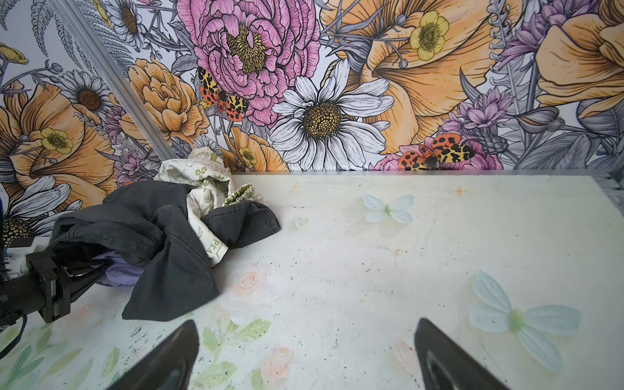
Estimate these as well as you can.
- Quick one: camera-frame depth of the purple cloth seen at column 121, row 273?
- ~43.2 centimeters.
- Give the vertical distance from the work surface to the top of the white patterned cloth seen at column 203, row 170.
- ~15.5 centimeters.
